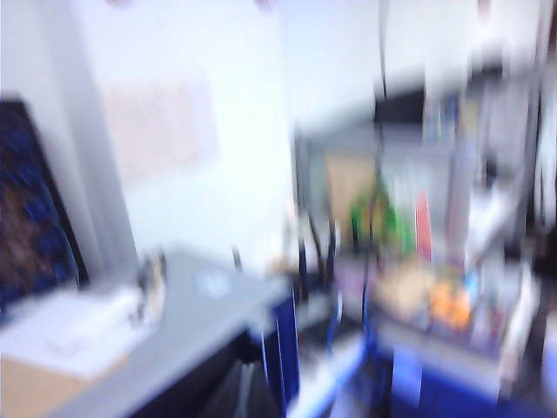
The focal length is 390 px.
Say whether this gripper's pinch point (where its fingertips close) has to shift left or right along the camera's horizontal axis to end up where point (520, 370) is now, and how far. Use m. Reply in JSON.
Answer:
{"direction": "right", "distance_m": 0.492}

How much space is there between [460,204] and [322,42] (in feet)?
2.553

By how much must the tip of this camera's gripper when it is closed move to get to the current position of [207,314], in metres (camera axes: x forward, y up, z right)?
(0.523, -0.126, -0.113)

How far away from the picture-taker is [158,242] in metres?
0.967

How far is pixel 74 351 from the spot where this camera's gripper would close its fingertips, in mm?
560

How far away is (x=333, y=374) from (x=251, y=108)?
2.405ft

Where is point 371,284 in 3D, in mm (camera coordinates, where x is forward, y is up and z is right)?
(1038, -195, 224)

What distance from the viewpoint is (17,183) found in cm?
80.4

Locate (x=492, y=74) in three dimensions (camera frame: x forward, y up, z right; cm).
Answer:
(277.3, 94.7, 144.1)

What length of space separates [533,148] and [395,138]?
1172 millimetres

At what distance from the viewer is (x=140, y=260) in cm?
93.5

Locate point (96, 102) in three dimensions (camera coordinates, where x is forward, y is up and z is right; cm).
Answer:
(81.9, 22.2, -39.1)

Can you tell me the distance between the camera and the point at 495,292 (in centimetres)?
96.7

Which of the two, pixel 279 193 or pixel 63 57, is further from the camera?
pixel 279 193

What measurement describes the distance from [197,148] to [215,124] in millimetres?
85

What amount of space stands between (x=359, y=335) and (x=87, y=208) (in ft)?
2.454

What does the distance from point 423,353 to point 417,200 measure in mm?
437

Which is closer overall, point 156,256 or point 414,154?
point 156,256

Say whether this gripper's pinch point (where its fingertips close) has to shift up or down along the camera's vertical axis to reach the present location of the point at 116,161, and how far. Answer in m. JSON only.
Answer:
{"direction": "up", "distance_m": 0.142}

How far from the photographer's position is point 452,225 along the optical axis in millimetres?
1205

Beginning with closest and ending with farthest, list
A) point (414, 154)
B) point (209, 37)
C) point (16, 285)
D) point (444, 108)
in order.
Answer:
point (16, 285), point (209, 37), point (414, 154), point (444, 108)

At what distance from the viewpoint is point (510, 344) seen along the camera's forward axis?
88.6 centimetres

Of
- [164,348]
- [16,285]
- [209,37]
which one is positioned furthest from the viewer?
[209,37]

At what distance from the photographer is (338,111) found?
65.03 inches

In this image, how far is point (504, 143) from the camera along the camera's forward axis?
208.7 centimetres

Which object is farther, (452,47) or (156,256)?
(452,47)

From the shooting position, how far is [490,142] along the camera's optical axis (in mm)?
2125
